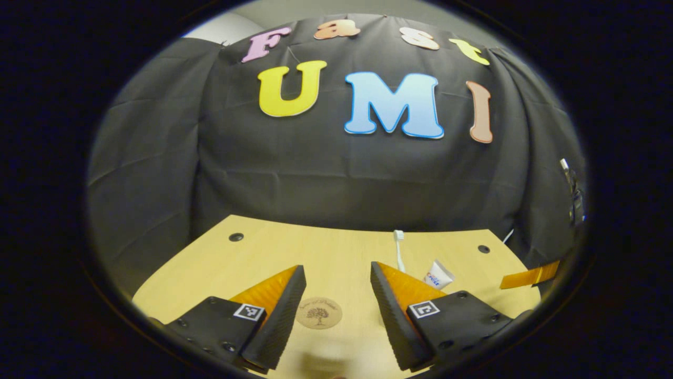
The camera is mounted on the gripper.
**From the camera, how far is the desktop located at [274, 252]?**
48.8 centimetres

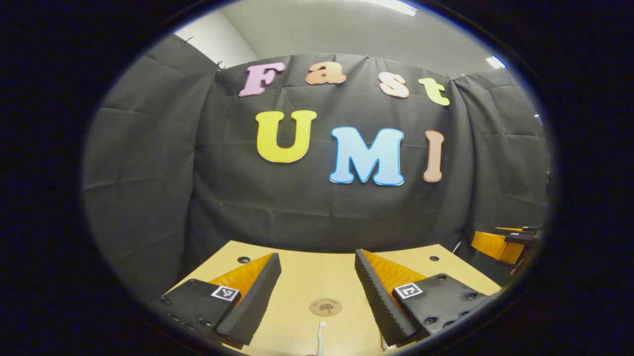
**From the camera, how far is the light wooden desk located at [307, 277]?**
57.9 centimetres

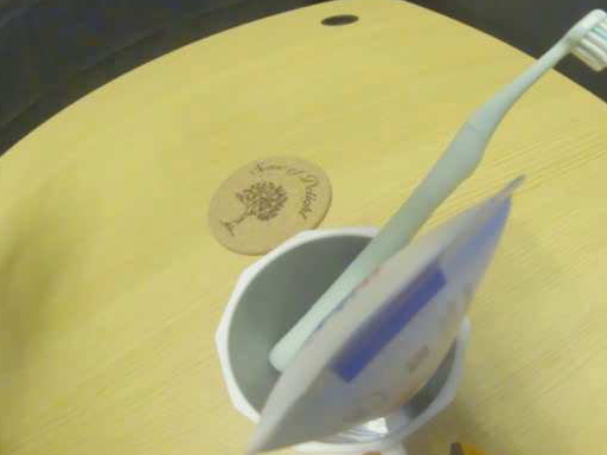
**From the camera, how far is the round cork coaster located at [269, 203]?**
25.8 centimetres

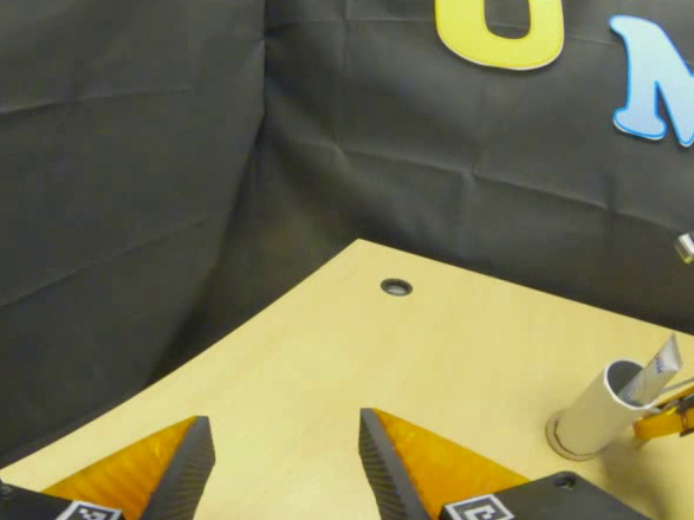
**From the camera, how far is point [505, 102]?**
78.9 centimetres

